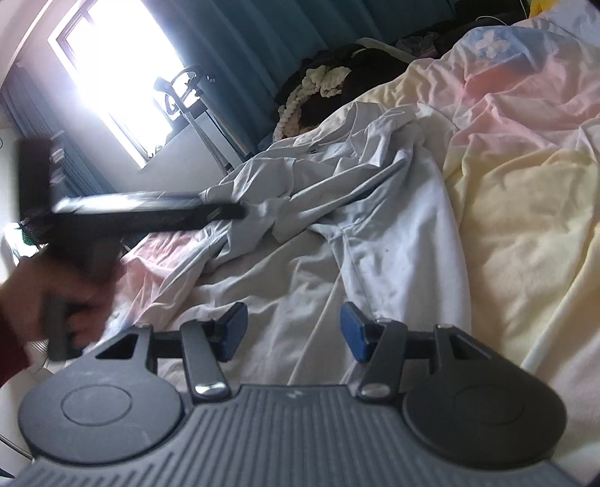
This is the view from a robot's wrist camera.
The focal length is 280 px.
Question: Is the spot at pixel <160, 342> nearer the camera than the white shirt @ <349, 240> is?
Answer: yes

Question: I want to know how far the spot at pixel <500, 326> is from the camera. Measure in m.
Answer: 0.109 m

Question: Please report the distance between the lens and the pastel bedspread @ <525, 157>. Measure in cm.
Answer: 17.1 cm

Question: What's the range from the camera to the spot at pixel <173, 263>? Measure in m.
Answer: 0.435 m

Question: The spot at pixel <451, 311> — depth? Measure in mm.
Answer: 126 mm

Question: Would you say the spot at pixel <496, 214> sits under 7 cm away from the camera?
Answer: no

